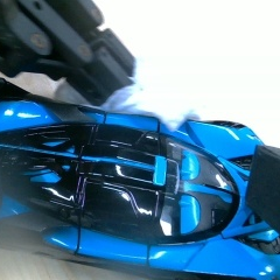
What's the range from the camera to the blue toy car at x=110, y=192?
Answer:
About 8.7 cm.
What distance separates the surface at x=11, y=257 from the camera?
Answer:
About 10.1 cm.
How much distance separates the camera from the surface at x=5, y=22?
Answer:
About 7.0 cm.
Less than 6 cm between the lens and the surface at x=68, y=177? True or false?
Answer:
False.
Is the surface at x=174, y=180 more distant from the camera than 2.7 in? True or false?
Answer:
True.
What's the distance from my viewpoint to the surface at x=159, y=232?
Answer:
About 8.9 cm.
